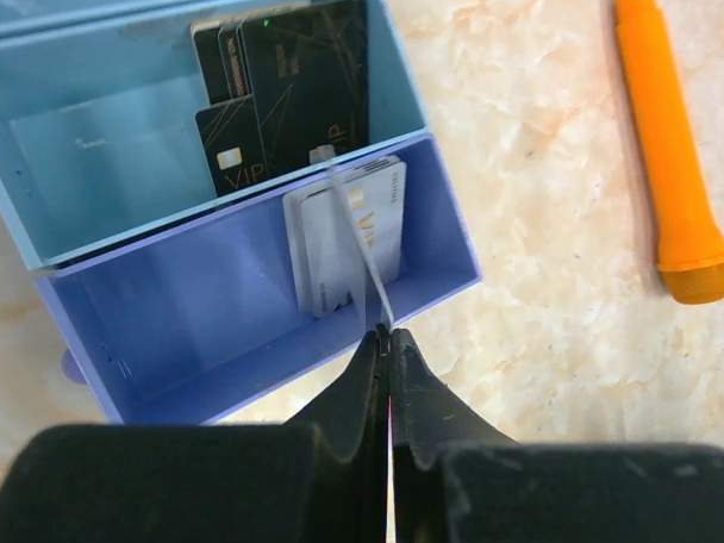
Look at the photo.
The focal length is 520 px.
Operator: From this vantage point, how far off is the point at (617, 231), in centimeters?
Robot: roughly 37.6 centimeters
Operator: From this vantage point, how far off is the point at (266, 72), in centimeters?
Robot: roughly 22.7 centimeters
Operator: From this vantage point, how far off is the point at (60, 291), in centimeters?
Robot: roughly 18.3 centimeters
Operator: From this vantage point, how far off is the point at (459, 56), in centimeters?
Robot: roughly 32.6 centimeters
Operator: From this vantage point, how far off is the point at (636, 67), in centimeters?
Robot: roughly 36.2 centimeters
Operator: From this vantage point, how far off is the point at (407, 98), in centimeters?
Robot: roughly 23.8 centimeters
